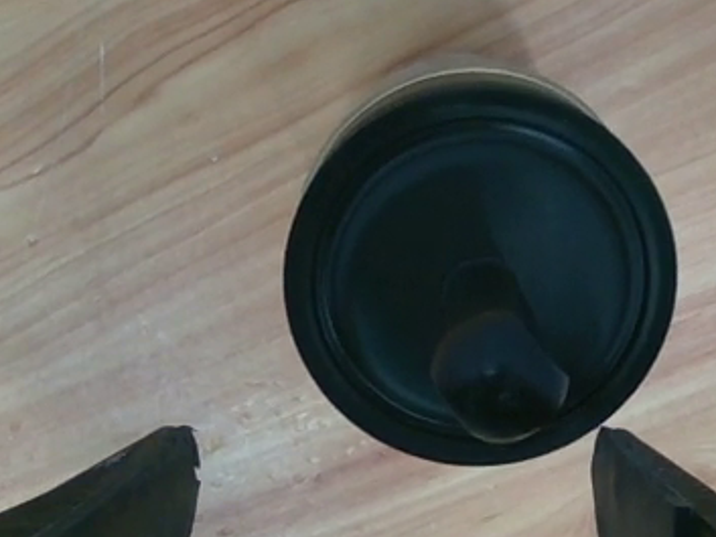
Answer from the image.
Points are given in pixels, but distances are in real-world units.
Let me check the distance from the spot at column 672, row 359 to the spot at column 3, row 467.
~20.5 cm
At what distance from the camera does the spot at column 601, row 327 appear?
~12.9 cm
Is the spot at column 126, row 377 nearer than 20 cm to the camera or not? Answer yes or no.
no
